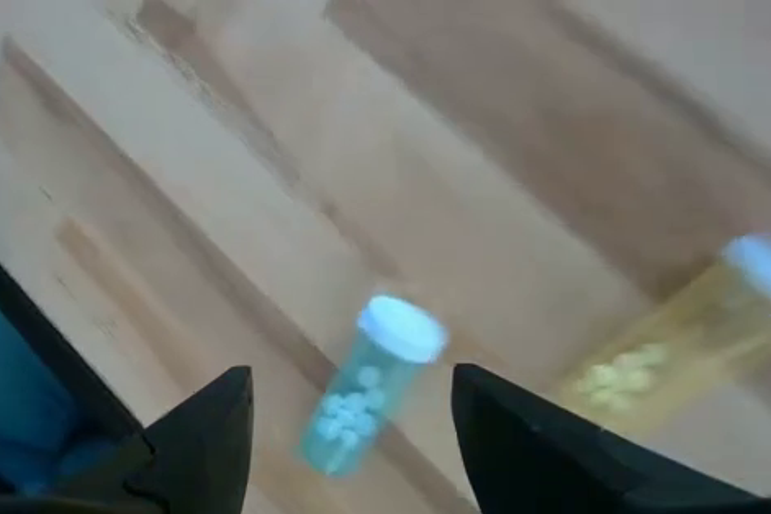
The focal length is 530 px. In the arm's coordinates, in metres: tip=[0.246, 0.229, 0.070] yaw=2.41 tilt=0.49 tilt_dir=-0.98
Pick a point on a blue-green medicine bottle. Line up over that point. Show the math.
Blue-green medicine bottle: pixel (403, 338)
Where the gripper would land: (446, 301)
Offset right in the image: about -0.010 m
Offset up in the image: about -0.009 m
Image right, in the arm's axes = (cos(yaw), sin(yaw)) = (cos(2.41), sin(2.41)) = (-0.744, 0.668)
Image up, in the arm's axes = (-sin(yaw), cos(yaw)) = (-0.668, -0.744)
Move = offset right * image right + offset up * image up = -0.010 * (-0.744, 0.668) + (-0.009) * (-0.668, -0.744) = (0.013, 0.000) m
New position = tip + move = (0.246, 0.229) + (0.013, 0.000) = (0.259, 0.229) m
Length of the move = sqrt(0.013^2 + 0.000^2) = 0.013 m
Lined up before the move (within 0.02 m)? 0.013 < 0.02, so yes
